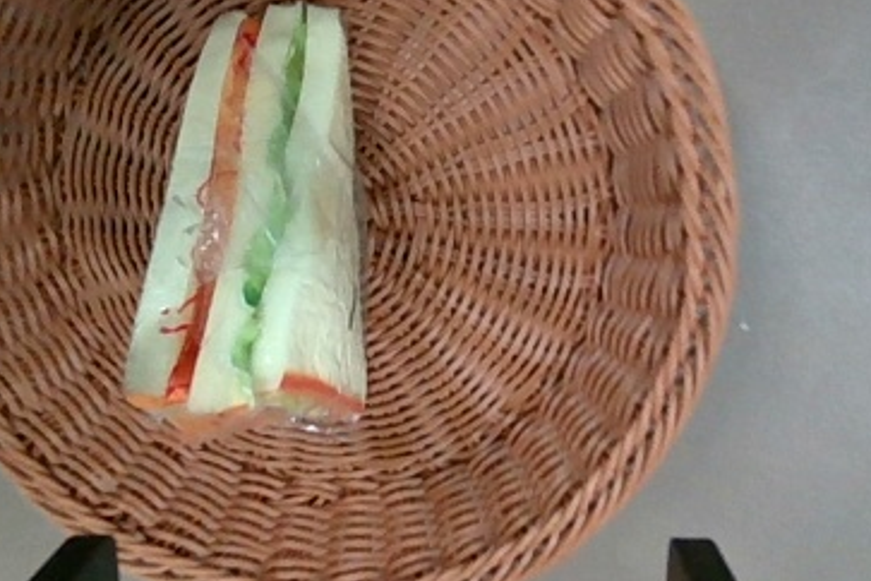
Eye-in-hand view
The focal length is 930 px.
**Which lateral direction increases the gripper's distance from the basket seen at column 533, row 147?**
Left

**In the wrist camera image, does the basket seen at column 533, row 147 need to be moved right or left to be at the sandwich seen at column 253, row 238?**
Left

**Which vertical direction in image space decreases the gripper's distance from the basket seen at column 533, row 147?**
Up

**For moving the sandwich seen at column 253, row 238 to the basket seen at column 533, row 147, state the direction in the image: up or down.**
Up

